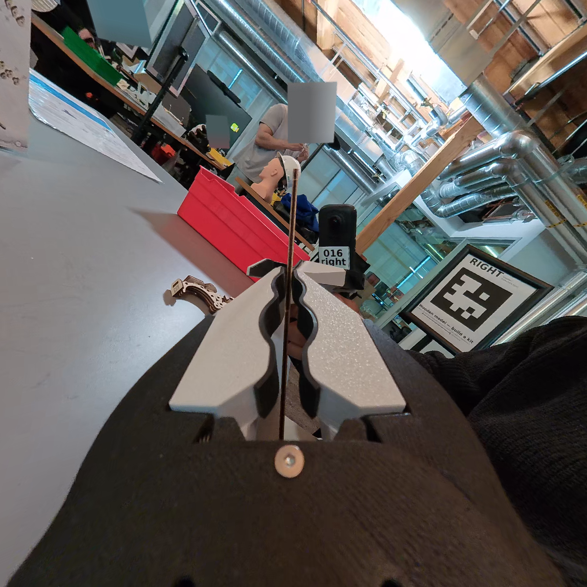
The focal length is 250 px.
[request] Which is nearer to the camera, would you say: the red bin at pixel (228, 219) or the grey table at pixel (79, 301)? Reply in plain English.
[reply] The grey table is nearer the lens.
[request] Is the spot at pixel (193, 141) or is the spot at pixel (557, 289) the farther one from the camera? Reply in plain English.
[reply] My answer is the spot at pixel (193, 141).
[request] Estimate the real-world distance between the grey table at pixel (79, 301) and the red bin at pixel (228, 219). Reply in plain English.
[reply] Around 33.2 cm, point to point.
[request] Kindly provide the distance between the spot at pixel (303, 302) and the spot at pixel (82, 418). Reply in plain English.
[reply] Roughly 13.1 cm in a straight line.
